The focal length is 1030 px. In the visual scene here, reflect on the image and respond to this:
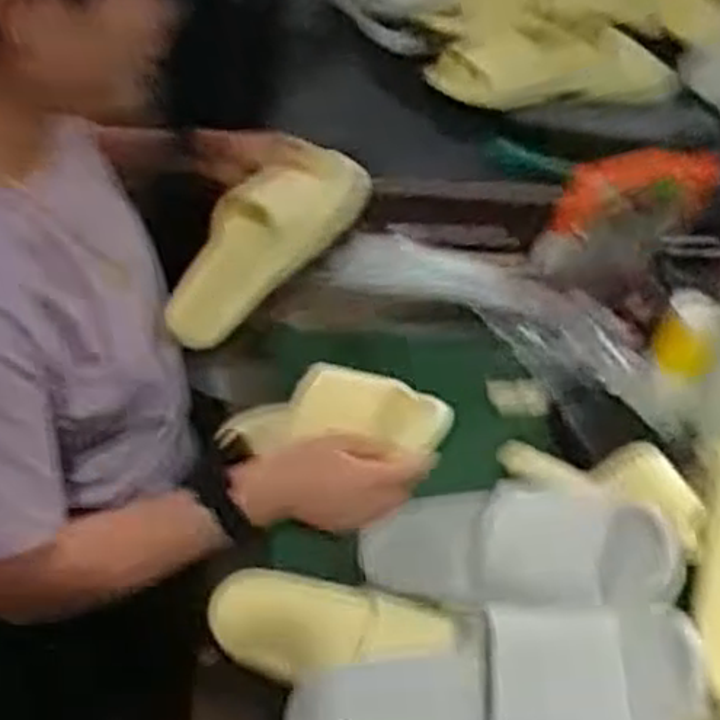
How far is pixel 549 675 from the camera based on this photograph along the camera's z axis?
699 millimetres

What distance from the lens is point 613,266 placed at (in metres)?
1.21

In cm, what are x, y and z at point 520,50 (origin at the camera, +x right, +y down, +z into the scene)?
(20.8, -40.2, 137.7)

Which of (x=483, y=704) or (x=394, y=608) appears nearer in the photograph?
(x=483, y=704)

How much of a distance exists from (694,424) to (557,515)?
349 millimetres

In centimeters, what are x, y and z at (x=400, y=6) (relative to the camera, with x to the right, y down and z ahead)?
(5.1, -44.5, 133.7)

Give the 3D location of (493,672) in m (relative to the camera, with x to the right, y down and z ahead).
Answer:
(0.093, 0.217, 0.706)

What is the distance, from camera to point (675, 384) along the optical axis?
1.06 metres

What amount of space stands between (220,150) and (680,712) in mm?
682

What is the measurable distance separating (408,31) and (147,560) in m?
0.83

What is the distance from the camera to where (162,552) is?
2.628ft

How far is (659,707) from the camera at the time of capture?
0.68 meters

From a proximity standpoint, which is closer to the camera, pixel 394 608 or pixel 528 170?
pixel 394 608

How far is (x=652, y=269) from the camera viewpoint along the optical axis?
46.99 inches

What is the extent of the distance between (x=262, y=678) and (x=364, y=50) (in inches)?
33.88

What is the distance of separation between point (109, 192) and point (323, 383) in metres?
0.25

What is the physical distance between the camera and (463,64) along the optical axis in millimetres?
1266

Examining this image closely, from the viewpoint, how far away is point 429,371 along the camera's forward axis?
1.10m

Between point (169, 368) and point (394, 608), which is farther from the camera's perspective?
point (169, 368)

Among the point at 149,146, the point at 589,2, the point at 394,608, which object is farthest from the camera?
the point at 589,2

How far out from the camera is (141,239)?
0.97 m

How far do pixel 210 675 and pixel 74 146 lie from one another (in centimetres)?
44.2

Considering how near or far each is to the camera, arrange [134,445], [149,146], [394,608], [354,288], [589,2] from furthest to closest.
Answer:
1. [589,2]
2. [354,288]
3. [149,146]
4. [134,445]
5. [394,608]
